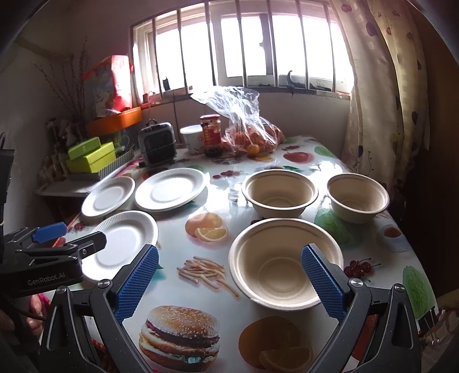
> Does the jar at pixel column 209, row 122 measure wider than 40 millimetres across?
Yes
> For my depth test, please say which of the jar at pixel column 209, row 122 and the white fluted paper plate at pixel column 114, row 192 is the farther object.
jar
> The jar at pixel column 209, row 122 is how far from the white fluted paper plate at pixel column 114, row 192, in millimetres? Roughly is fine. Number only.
349
